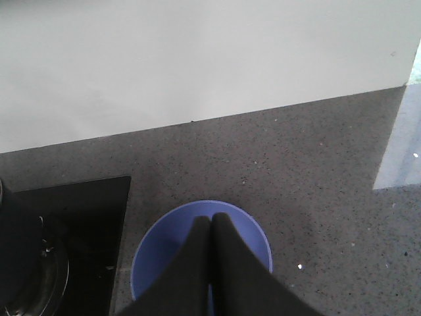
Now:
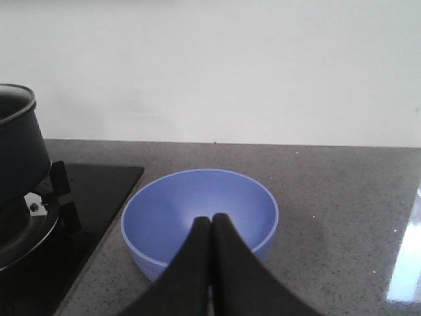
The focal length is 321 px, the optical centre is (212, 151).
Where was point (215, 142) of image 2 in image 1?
[192, 121]
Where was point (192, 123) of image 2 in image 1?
[164, 109]
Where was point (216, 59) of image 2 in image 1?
[172, 46]
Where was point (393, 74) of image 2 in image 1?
[367, 26]
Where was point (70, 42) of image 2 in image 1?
[2, 59]
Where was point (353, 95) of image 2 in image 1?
[326, 53]
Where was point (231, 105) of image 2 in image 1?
[200, 86]
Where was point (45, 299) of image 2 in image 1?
out of view
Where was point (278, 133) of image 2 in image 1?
[254, 101]
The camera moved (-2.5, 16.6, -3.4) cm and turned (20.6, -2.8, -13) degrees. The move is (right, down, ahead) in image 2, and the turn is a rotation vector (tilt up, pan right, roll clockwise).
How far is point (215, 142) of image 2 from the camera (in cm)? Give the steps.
In image 1: (192, 121)
Lens distortion: small
Corrected for the turn = (192, 121) rotated by (-20.6, 2.8, 13) degrees = (201, 235)
Parallax in y = 235 - 142 = 93 px
Pixels from centre = 235 - 151 = 84 px
Depth = (focal length × move down - pixels from centre × move ahead) / parallax = (321 × 16.6 - 84 × (-3.4)) / 93 = (5328.6 - (-285.6)) / 93 = 5614.2 / 93 = 60.4 cm
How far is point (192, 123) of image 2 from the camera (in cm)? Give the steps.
In image 1: (164, 109)
Lens distortion: small
Corrected for the turn = (164, 109) rotated by (-20.6, 2.8, 13) degrees = (177, 217)
Parallax in y = 217 - 123 = 94 px
Pixels from centre = 217 - 151 = 66 px
Depth = (focal length × move down - pixels from centre × move ahead) / parallax = (321 × 16.6 - 66 × (-3.4)) / 94 = (5328.6 - (-224.4)) / 94 = 5553 / 94 = 59.1 cm
